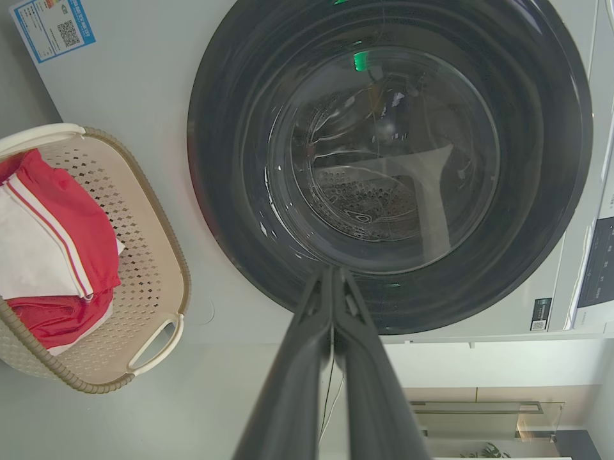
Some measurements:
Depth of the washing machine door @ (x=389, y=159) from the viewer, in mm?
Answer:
429 millimeters.
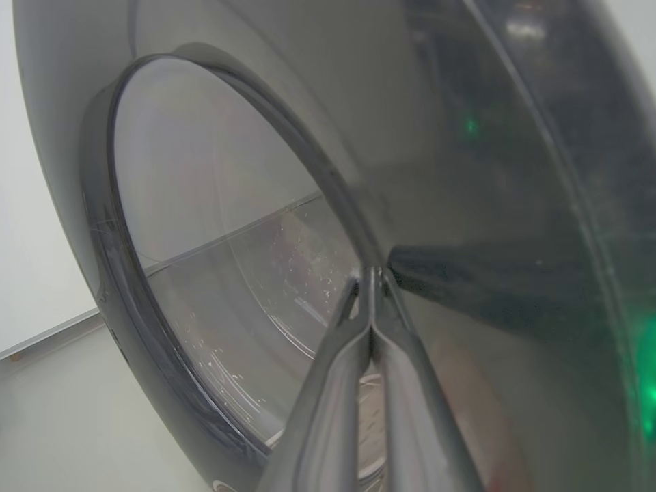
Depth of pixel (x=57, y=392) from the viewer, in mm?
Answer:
789 millimeters.
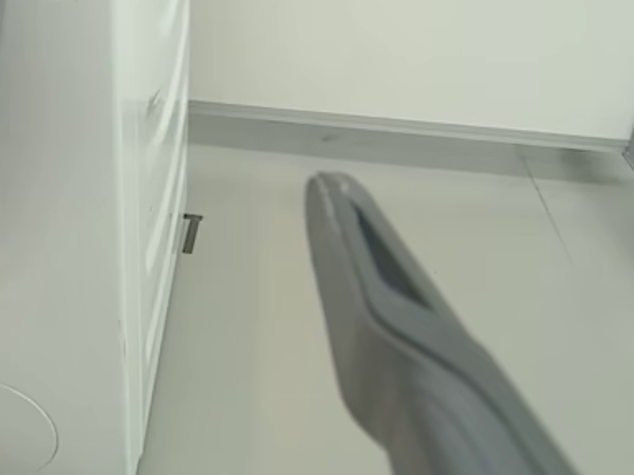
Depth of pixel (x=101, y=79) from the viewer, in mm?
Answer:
419 millimeters.
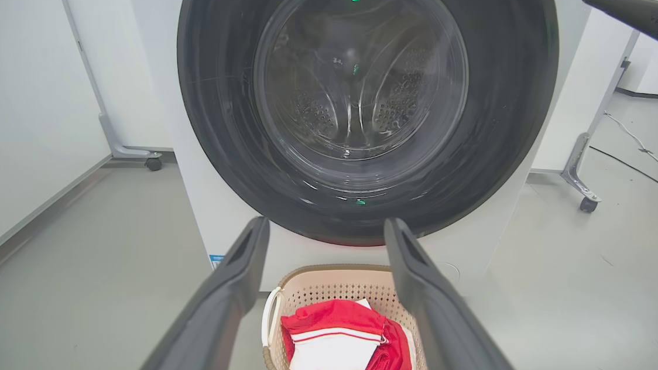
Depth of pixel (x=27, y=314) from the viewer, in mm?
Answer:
590 millimeters.
